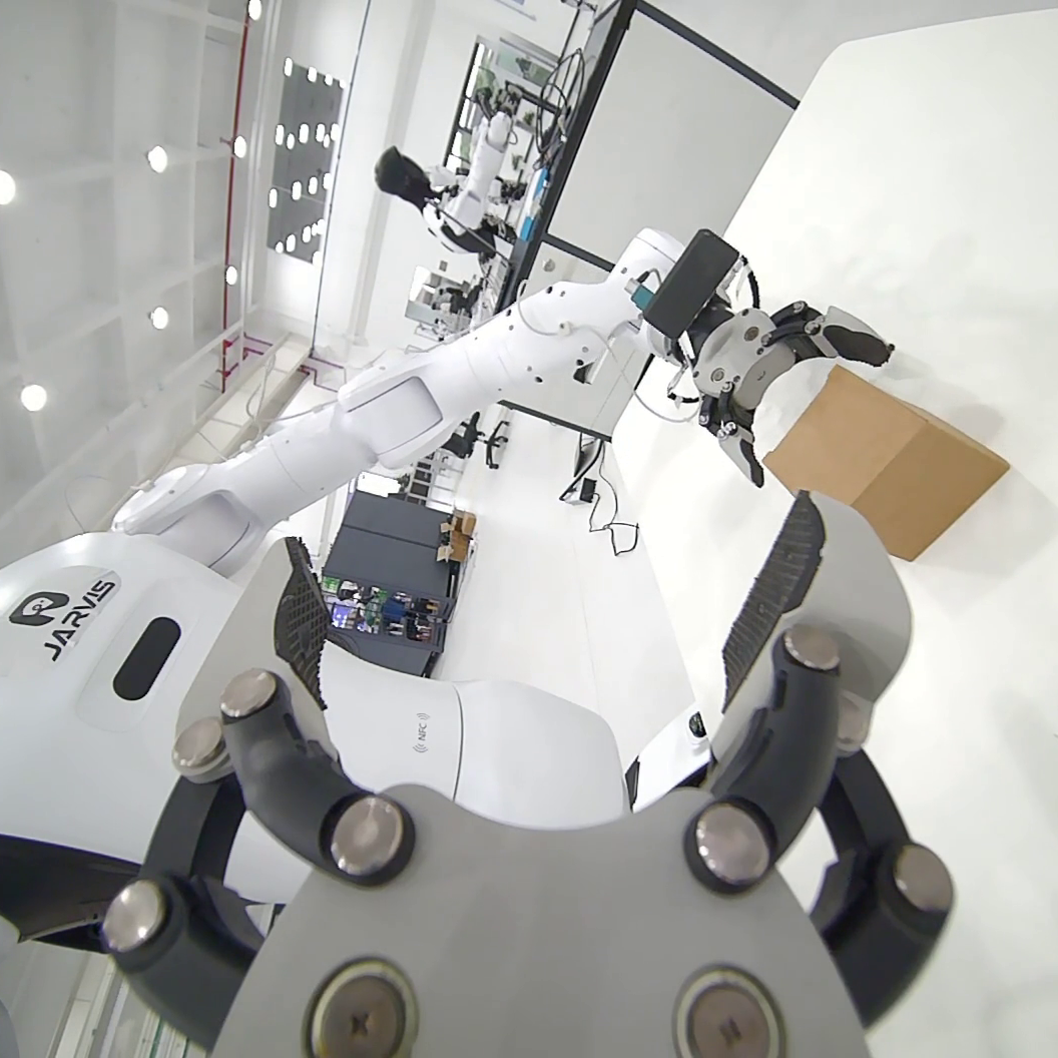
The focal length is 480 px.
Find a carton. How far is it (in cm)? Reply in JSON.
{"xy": [891, 465], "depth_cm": 26.2}
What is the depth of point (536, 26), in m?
4.621
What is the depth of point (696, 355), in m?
0.408
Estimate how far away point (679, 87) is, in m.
0.718
